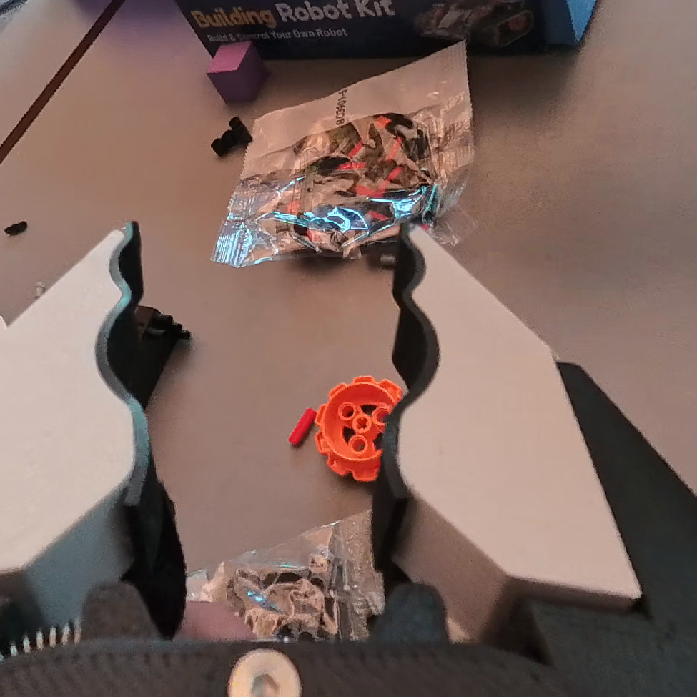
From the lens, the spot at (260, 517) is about 0.233m away.
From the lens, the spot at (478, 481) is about 0.077m away.
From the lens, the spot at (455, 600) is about 0.073m away.
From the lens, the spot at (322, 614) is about 0.200m away.
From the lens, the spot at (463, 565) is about 0.070m away.
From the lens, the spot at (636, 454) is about 0.083m away.
